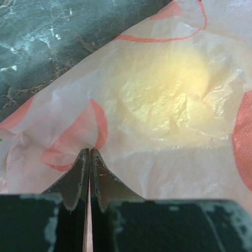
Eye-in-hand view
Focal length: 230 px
<question>Tell me which way, left or right, the TCP should go for the yellow fruit at [163, 86].
(A) left
(B) right</question>
<answer>B</answer>
<question>In this picture, how far from the camera is the yellow fruit at [163, 86]?
(A) 13.8 cm
(B) 8.2 cm</question>
<answer>A</answer>
